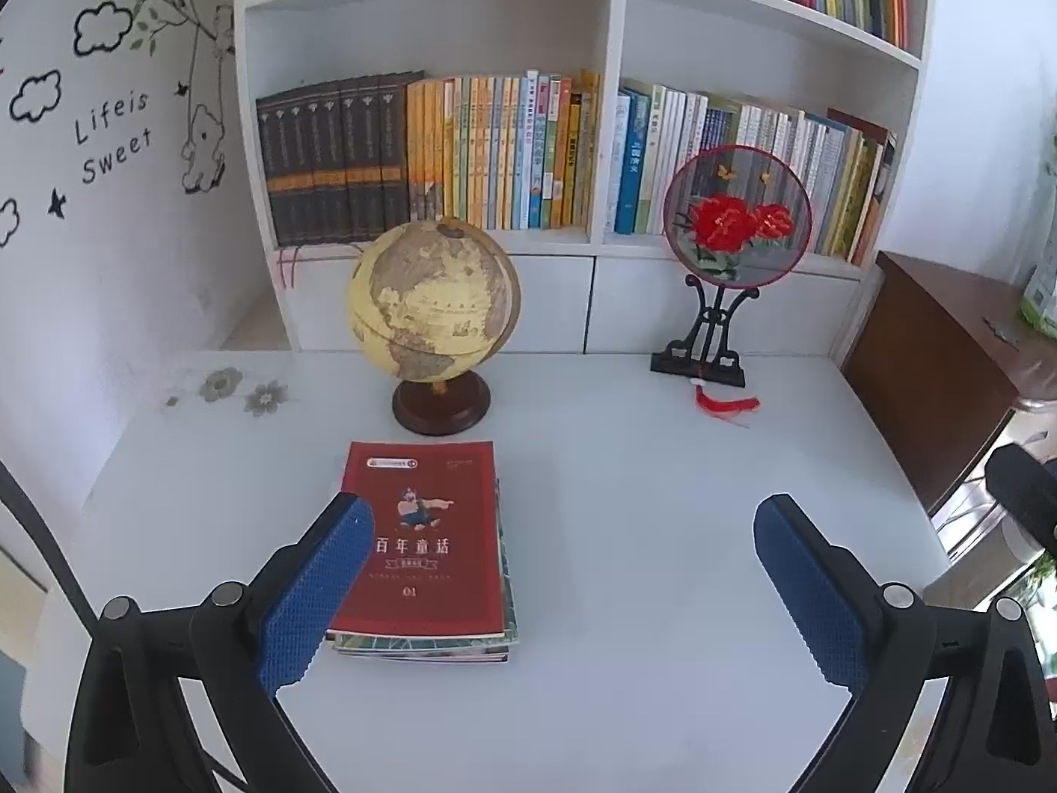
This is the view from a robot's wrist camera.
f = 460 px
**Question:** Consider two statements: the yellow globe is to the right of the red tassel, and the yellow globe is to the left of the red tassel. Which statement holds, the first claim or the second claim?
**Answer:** the second claim

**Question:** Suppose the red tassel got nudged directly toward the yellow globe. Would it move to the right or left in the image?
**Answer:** left

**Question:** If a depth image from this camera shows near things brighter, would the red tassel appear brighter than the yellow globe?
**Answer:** no

